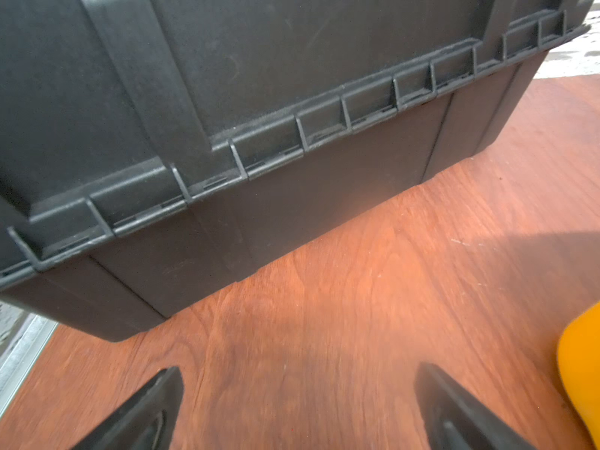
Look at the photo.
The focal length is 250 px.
For this image, determine the depth of point 48,265. Answer: 9.9cm
How much extra depth does point 525,149 have over point 56,58? Answer: 19.0cm
Point 141,73 is how far from point 76,402? Answer: 19.5cm
What distance separates point 360,362 from point 525,149? Answer: 27.7cm
Check whether point 548,262 lies at a greater depth than point 360,362. Answer: Yes
Point 76,402 or point 141,73, farther from camera? Answer: Point 76,402
What distance separates point 48,265 from point 548,262? Answer: 29.7cm
